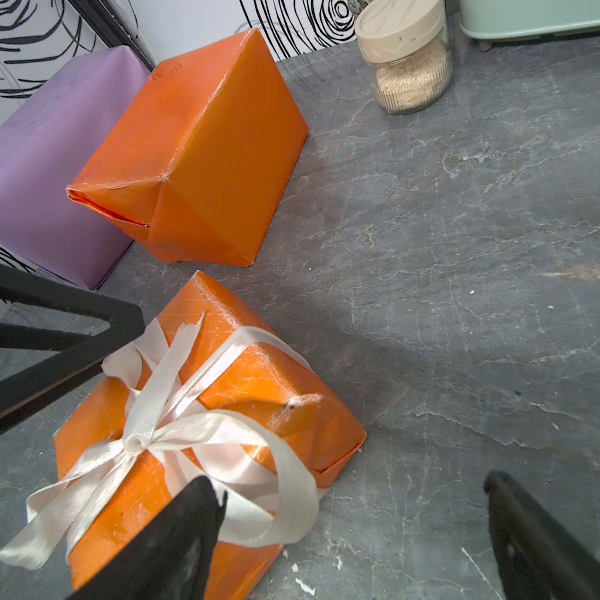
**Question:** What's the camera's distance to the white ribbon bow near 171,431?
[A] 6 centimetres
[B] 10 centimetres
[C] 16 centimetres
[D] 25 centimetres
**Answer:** C

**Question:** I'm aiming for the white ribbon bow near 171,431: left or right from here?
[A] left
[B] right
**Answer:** A

